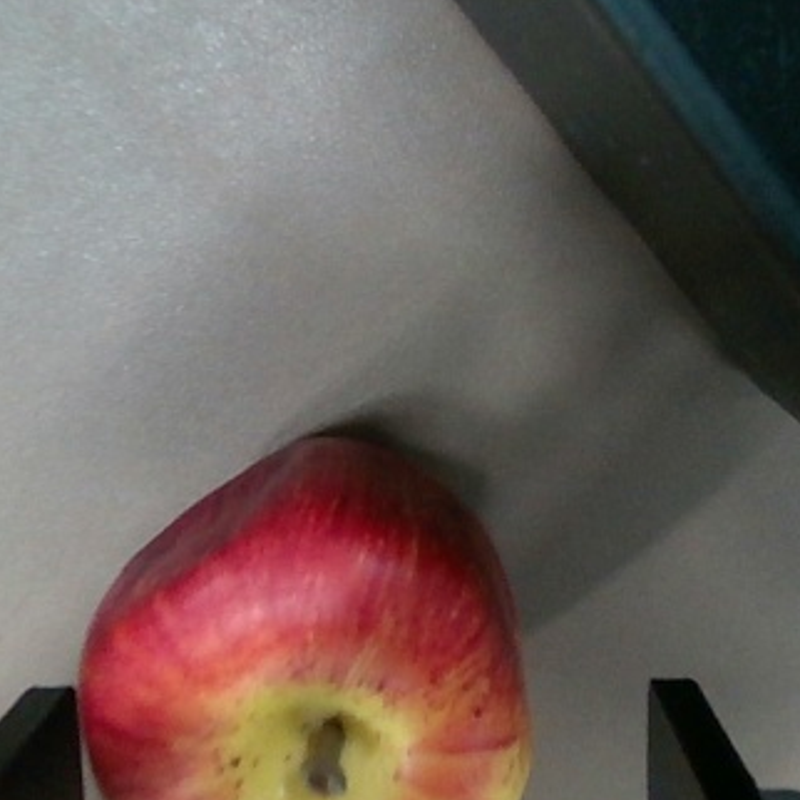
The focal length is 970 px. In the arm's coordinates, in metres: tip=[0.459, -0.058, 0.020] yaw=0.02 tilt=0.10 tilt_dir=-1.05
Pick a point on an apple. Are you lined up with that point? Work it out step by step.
Apple: pixel (304, 706)
Where the gripper would land: (369, 705)
Gap right in the picture ~ -0.008 m
Gap up in the picture ~ 0.018 m
Picture right, in the arm's axes = (cos(yaw), sin(yaw)) = (cos(0.02), sin(0.02)) = (1.000, 0.020)
Picture up, in the arm's axes = (-sin(yaw), cos(yaw)) = (-0.020, 1.000)
Move = gap right * picture right + gap up * picture up = -0.008 * (1.000, 0.020) + 0.018 * (-0.020, 1.000) = (-0.008, 0.018) m
Goal = tip + move = (0.459, -0.058) + (-0.008, 0.018) = (0.451, -0.040) m
Distance to move = sqrt((-0.008)**2 + 0.018**2) = 0.01970 m
Lined up (within 0.02 m)? 0.01970 < 0.02, so yes
